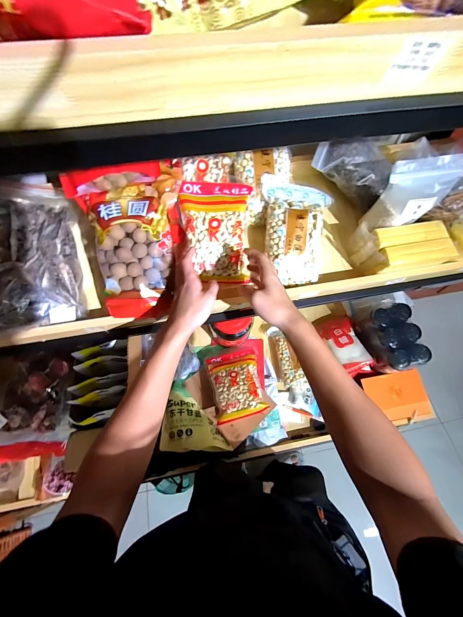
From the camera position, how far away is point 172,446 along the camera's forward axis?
0.695 metres

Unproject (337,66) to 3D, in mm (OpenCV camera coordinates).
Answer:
(89, -205, 220)

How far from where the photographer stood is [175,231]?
1.803ft

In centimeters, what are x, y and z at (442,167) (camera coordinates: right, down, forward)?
(35.7, -23.9, 44.1)

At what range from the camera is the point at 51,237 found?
1.670ft

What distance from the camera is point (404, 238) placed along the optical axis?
50.7 centimetres

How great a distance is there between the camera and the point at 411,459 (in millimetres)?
305

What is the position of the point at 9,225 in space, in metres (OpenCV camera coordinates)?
(-0.391, -0.147, 0.459)

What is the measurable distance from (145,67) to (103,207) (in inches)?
11.89

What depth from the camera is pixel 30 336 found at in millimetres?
480

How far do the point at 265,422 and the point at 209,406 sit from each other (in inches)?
6.89

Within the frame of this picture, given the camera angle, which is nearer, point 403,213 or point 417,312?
point 403,213

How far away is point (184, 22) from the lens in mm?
219

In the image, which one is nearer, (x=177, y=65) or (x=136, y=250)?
(x=177, y=65)

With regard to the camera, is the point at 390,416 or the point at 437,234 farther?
the point at 390,416

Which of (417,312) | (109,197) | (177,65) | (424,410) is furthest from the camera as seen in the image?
(417,312)

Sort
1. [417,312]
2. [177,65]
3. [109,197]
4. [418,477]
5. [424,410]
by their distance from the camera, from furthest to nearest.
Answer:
1. [417,312]
2. [424,410]
3. [109,197]
4. [418,477]
5. [177,65]

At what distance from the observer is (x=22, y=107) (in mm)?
197

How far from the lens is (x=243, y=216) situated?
53.1 centimetres

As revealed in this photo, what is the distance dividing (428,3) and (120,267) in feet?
1.574

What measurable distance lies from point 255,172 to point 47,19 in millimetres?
409

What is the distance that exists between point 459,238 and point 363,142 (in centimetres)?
27.1

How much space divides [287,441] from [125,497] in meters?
0.565
